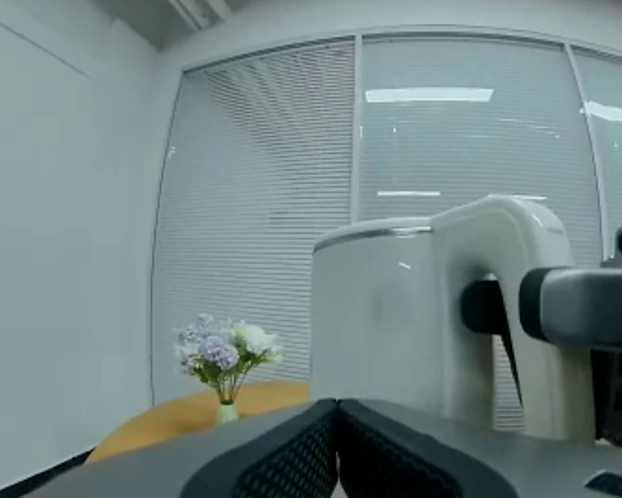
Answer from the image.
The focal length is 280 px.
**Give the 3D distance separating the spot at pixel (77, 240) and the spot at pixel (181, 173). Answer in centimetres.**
65 centimeters

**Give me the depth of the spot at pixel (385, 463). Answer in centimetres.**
7 centimeters

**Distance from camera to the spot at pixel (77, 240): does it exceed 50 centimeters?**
yes

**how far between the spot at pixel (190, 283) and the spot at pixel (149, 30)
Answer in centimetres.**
181 centimeters

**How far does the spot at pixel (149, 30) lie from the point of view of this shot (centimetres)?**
157 centimeters

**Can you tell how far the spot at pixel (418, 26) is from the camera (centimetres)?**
119 centimeters

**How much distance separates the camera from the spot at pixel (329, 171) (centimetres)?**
126 centimeters

